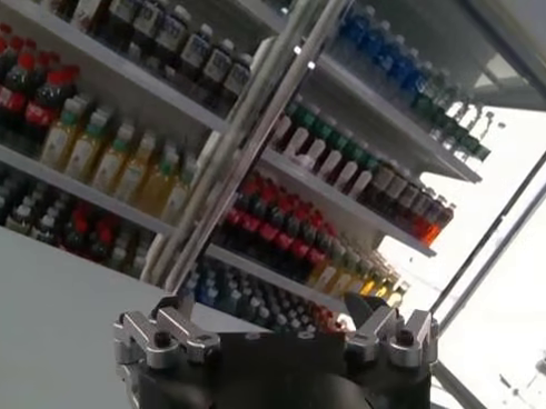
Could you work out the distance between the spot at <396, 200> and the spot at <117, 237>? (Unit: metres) About 1.01 m
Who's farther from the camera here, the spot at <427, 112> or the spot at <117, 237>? The spot at <427, 112>
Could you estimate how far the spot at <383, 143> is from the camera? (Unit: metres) About 1.65 m
